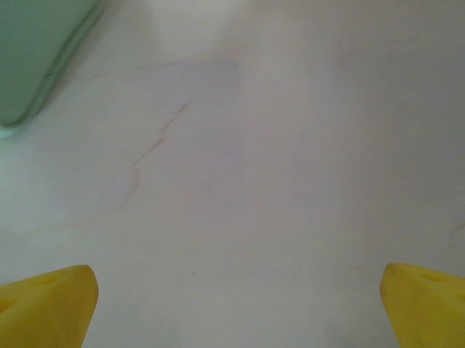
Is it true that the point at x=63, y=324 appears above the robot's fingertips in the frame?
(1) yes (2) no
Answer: (2)
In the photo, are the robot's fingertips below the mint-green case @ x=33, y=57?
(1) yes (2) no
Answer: (1)
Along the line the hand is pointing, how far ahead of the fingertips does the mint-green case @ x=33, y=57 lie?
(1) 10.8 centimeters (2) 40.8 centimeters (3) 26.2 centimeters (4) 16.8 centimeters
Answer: (4)
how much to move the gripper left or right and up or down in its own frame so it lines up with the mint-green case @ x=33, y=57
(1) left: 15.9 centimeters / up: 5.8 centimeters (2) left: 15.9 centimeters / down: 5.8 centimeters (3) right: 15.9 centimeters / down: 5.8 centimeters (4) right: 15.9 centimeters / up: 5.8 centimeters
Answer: (1)
